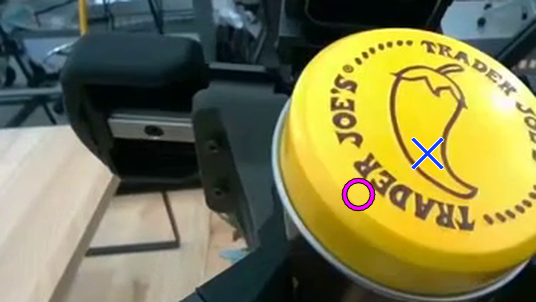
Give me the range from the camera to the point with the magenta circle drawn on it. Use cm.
6.4cm

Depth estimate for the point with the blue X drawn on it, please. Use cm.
6.8cm

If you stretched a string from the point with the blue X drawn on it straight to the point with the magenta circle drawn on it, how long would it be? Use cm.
1.3cm

